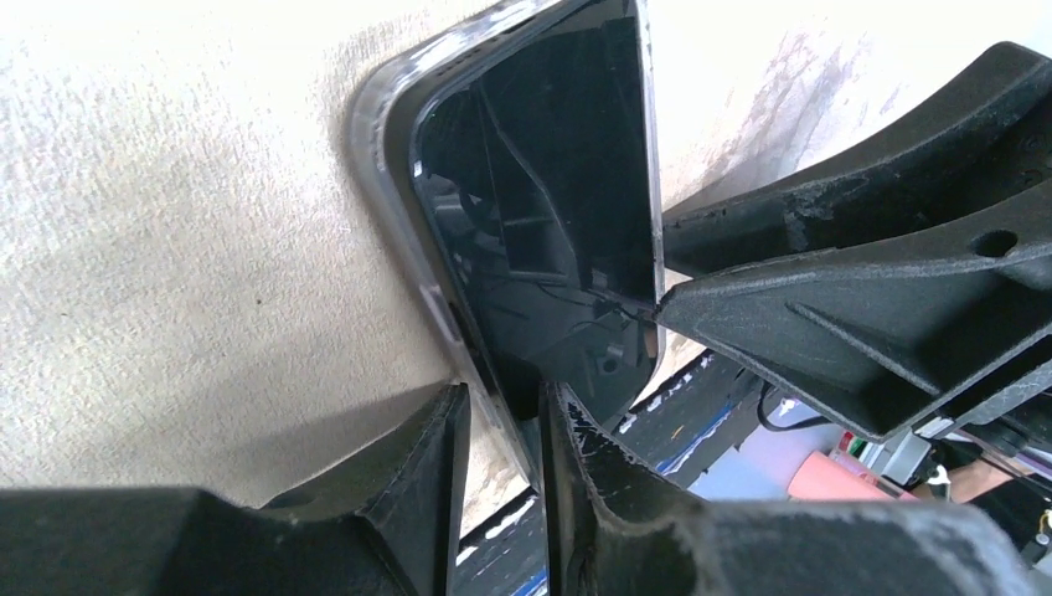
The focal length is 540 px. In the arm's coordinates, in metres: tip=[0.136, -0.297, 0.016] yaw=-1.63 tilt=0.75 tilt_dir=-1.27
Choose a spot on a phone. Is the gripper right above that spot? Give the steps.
Phone: pixel (505, 164)
Spot straight below the gripper: (506, 393)
Gap right in the image ~ -0.002 m
Gap up in the image ~ 0.066 m
Image right, in the arm's axes = (cos(yaw), sin(yaw)) = (cos(-1.63), sin(-1.63)) = (-0.059, -0.998)
Image up, in the arm's axes = (-sin(yaw), cos(yaw)) = (0.998, -0.059)
Move = gap right * image right + gap up * image up = -0.002 * (-0.059, -0.998) + 0.066 * (0.998, -0.059) = (0.066, -0.002) m
Target = tip + move = (0.136, -0.297) + (0.066, -0.002) = (0.202, -0.299) m
Length of the move = sqrt(0.066**2 + (-0.002)**2) = 0.066 m
Lined up (within 0.02 m)? 0.066 >= 0.02, so no
